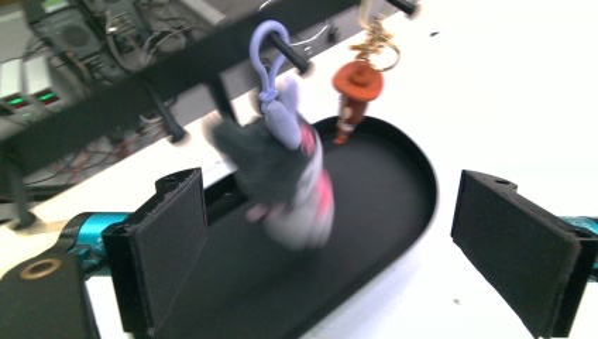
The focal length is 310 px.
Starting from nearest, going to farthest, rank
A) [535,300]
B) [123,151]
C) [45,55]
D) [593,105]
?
[535,300] → [593,105] → [123,151] → [45,55]

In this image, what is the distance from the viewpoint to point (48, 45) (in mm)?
1051

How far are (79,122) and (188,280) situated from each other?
181 millimetres

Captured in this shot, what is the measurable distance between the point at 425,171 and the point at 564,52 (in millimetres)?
288

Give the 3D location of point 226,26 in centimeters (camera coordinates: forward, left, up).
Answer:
(15.6, 3.7, 7.3)

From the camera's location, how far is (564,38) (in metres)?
0.41

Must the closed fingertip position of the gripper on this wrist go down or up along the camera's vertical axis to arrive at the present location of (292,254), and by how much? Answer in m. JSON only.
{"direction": "down", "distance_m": 0.073}

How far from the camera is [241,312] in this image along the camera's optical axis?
26.0cm

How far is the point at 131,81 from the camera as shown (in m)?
0.15

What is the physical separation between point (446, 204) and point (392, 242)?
6.9 cm

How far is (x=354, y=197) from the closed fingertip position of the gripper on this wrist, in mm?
199

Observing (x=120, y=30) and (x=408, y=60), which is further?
(x=120, y=30)

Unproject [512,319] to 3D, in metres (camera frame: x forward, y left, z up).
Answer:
(0.245, -0.174, -0.123)

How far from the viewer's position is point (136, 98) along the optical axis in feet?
0.49

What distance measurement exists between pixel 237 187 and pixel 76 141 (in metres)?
0.17

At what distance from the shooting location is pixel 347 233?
28.7 cm

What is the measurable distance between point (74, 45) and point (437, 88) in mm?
1248

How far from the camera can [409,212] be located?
0.957 feet

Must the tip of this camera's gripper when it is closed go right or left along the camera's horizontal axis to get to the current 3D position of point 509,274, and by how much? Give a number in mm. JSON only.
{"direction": "right", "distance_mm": 41}

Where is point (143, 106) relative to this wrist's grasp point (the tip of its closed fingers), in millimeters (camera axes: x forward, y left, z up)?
(41, 89, 38)

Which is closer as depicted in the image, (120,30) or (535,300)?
(535,300)

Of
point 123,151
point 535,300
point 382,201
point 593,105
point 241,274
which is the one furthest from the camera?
point 123,151

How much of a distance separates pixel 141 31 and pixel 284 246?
1.40 m

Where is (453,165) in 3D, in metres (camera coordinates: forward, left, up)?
(0.318, -0.163, 0.003)

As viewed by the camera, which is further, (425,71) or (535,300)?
(425,71)

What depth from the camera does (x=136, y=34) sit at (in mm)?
1309

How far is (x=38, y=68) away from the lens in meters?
1.17
